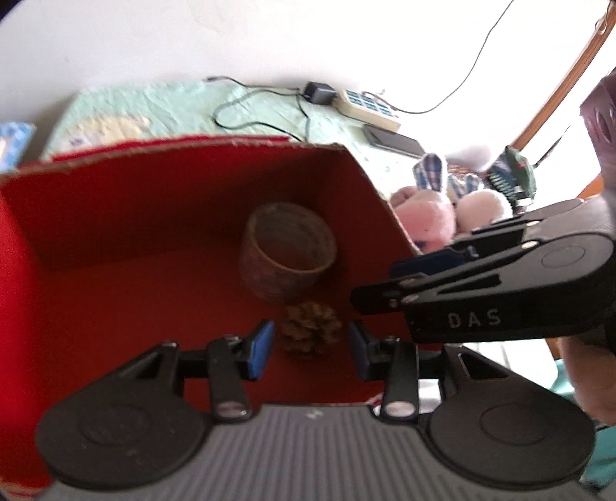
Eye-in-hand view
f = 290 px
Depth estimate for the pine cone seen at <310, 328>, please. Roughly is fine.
0.24 meters or so.
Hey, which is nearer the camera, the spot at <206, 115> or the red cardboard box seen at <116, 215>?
The red cardboard box seen at <116, 215>, I think.
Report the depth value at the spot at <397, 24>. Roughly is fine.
Depth: 0.50 meters.
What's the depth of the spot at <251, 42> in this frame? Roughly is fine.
Looks like 0.45 meters.
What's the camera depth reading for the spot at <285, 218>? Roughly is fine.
It's about 0.29 meters away.
